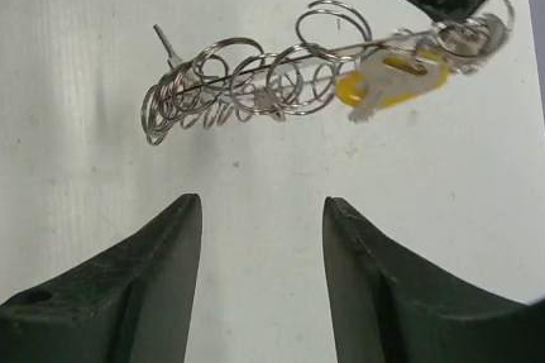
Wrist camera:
Where is the yellow key at (x=396, y=79) left-right relative to the gripper fingers, and how far? I need it in centimetres. Count right as positive.
Answer:
4.3
What's the remaining forward stroke to the yellow key at (x=396, y=79)? I need it in centimetres.
Answer:
3.6
